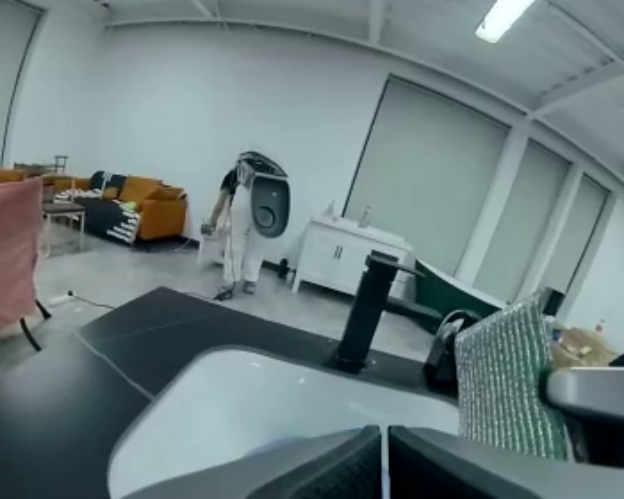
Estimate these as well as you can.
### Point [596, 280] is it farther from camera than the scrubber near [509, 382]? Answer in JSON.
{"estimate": true}

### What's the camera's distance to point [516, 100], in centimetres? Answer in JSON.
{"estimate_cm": 224.9}

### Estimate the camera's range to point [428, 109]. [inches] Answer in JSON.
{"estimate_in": 108.4}

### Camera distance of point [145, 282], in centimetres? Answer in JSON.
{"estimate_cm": 212.5}

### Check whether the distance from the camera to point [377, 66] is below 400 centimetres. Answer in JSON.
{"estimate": true}

